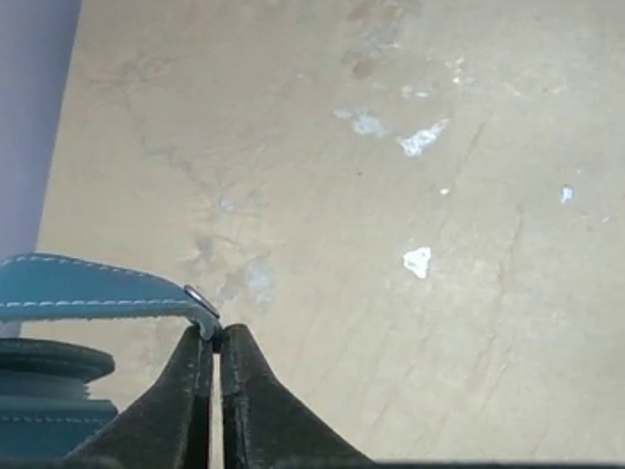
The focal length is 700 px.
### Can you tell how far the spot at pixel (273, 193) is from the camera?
Along the camera's viewing axis, the spot at pixel (273, 193) is 18.3in out.

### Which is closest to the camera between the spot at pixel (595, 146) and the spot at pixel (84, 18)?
Measured from the camera, the closer of the spot at pixel (595, 146) and the spot at pixel (84, 18) is the spot at pixel (595, 146).

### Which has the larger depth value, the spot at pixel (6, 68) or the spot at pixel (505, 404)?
Between the spot at pixel (6, 68) and the spot at pixel (505, 404), the greater distance from the camera belongs to the spot at pixel (6, 68).

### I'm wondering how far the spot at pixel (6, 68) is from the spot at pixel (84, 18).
The Euclidean distance from the spot at pixel (84, 18) to the spot at pixel (6, 68) measures 3.1in.

